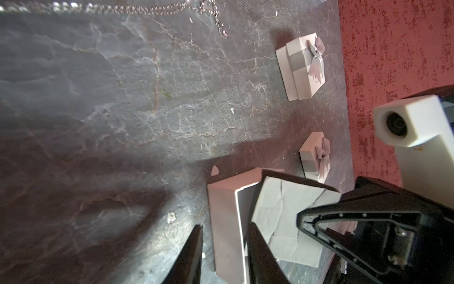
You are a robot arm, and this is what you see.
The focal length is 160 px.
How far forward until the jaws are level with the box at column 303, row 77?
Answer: 17.1 cm along the approach axis.
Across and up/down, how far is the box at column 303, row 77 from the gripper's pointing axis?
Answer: Go 10.8 cm to the right and 6.2 cm up.
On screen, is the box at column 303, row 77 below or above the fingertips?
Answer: In the image, the box at column 303, row 77 is above the fingertips.
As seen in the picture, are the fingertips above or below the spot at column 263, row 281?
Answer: In the picture, the fingertips are above the spot at column 263, row 281.
